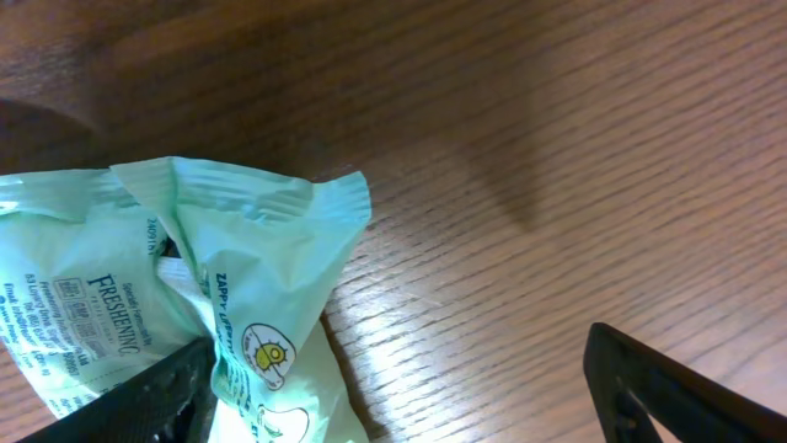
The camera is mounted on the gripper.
Q1. To center the gripper on the green glove package, go left or right?
A: right
B: left
A1. B: left

Q2. What's the depth of the green glove package in this frame?
A: 80 centimeters
B: 18 centimeters
C: 8 centimeters
D: 37 centimeters
A2. C: 8 centimeters

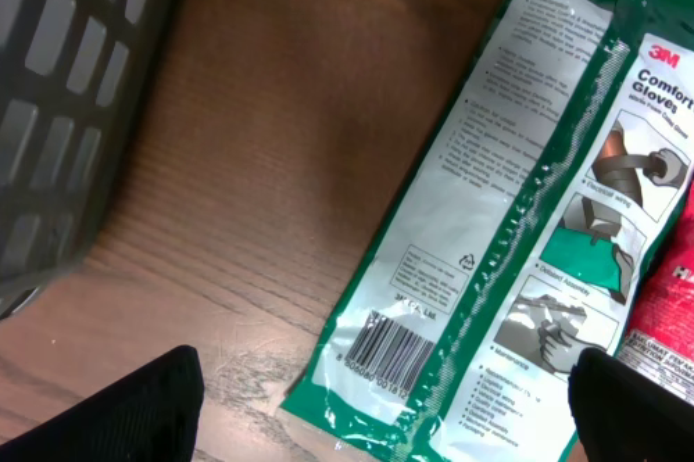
Q3. To center the gripper on the green glove package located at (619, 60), go left or right?
A: right
B: left
A3. A: right

Q4. What's the depth of the green glove package in this frame?
A: 78 centimeters
B: 23 centimeters
C: 42 centimeters
A4. B: 23 centimeters

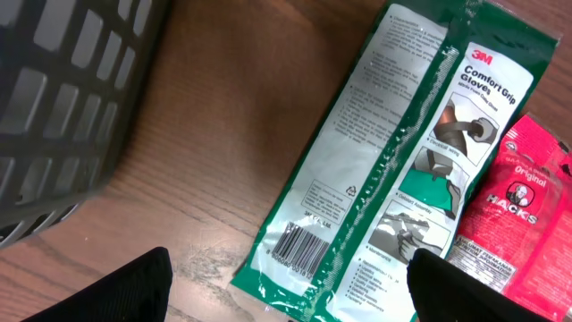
Q5. To center the gripper on the green glove package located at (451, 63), go left or right?
A: right
B: left
A5. A: right

Q6. What's the depth of the red snack bag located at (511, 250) in this frame?
A: 21 centimeters
B: 10 centimeters
C: 2 centimeters
D: 5 centimeters
A6. A: 21 centimeters

